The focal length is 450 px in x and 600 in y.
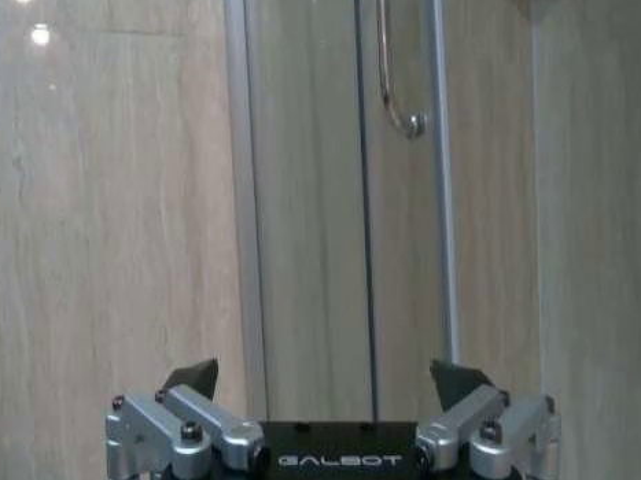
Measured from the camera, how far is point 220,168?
850 mm

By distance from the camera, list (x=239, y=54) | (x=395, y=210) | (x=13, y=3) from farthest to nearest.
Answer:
(x=239, y=54), (x=13, y=3), (x=395, y=210)

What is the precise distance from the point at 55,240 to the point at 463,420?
0.760 m

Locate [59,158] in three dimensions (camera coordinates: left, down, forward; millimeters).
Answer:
(438, -103, 721)

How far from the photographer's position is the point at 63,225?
72.8 cm

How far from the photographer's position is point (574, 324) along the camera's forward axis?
121.2cm

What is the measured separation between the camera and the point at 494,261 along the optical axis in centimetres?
123.0

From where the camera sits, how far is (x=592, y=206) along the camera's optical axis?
1.148 metres

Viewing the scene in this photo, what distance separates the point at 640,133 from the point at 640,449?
1.829 feet

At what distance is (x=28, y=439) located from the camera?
0.725 meters

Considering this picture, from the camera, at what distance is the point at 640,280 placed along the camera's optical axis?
1.062 m

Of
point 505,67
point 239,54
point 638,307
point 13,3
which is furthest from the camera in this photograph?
point 505,67

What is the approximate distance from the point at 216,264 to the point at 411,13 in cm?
52.8

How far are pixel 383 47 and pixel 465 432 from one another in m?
0.383

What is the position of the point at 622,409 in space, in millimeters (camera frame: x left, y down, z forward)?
(-736, 310, 1118)

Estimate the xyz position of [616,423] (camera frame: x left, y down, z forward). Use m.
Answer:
(-0.730, 0.339, 1.130)

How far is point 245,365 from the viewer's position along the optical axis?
881 mm

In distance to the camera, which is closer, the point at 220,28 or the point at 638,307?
the point at 220,28

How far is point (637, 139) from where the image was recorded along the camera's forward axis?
104.1 centimetres

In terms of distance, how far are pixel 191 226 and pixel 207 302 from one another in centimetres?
11.4

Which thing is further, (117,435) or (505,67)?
(505,67)

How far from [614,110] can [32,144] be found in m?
1.243

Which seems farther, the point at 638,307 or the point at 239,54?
the point at 638,307
